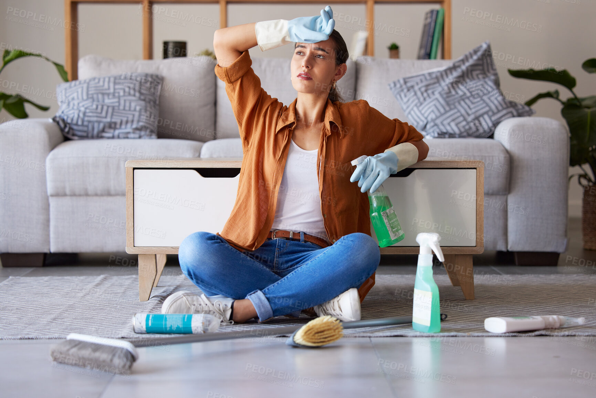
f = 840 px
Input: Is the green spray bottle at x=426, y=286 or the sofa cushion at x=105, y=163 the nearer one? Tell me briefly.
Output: The green spray bottle, it seems.
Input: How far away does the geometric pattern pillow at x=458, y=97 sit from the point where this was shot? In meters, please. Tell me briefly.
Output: Around 3.49 metres.
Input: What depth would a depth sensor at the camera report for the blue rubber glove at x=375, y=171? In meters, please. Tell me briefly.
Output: Roughly 2.34 metres from the viewpoint.
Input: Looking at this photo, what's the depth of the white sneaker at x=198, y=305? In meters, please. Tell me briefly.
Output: Looks like 2.23 metres.
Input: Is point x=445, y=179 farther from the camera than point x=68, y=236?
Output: Nope
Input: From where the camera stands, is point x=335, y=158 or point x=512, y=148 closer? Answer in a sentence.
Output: Point x=335, y=158 is closest.
